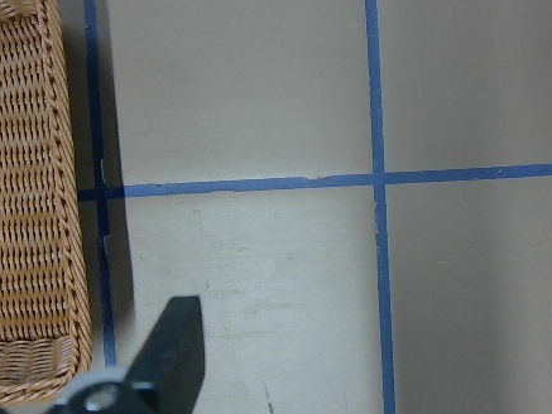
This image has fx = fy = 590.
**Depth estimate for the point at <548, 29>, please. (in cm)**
45.3 cm

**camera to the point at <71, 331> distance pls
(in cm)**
47.1 cm

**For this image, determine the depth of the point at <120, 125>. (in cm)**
51.0 cm

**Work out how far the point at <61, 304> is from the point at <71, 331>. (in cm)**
5.5 cm

